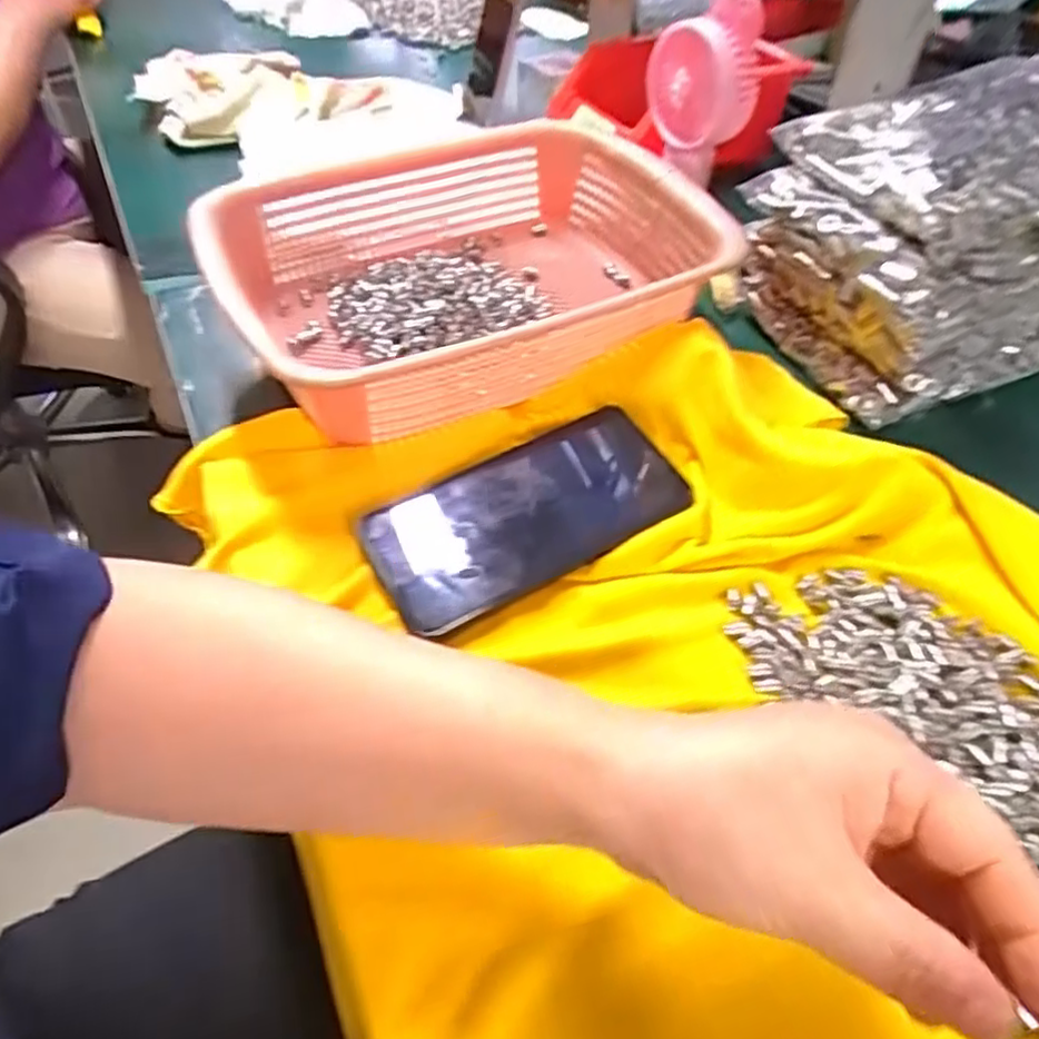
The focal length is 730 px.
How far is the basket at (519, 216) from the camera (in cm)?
45.7
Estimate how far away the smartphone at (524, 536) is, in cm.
37.0
